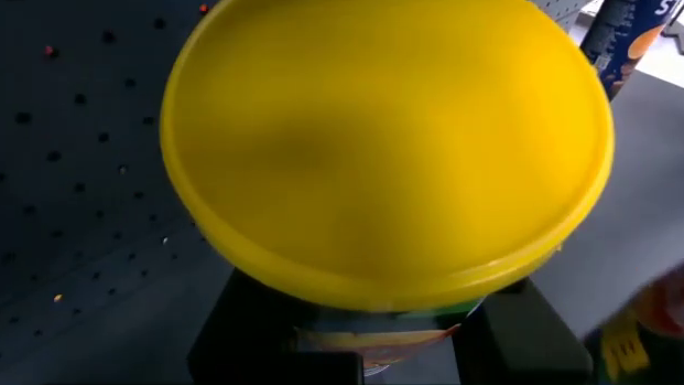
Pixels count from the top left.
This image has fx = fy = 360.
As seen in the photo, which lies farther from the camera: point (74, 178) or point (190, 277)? point (190, 277)
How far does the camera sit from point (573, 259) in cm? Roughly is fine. 30
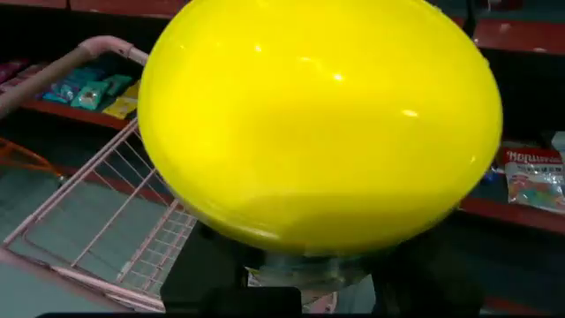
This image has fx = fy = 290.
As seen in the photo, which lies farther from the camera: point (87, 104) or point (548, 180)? point (87, 104)
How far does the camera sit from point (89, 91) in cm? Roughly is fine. 101
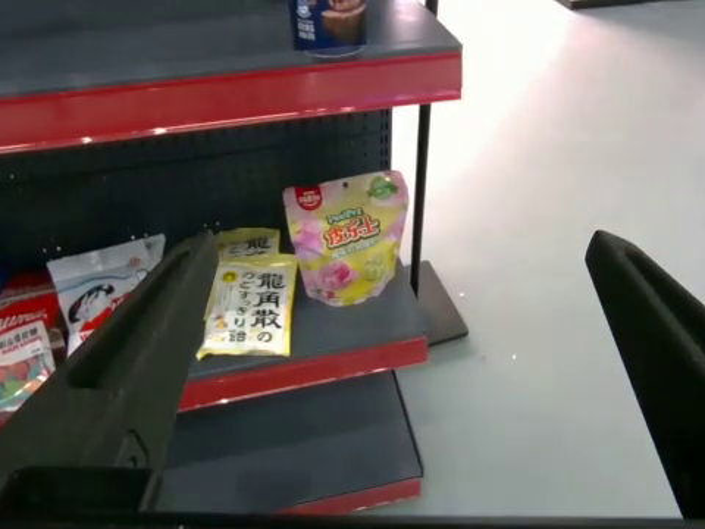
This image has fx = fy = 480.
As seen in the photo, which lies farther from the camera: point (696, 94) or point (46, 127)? point (696, 94)
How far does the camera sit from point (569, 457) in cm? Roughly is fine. 116
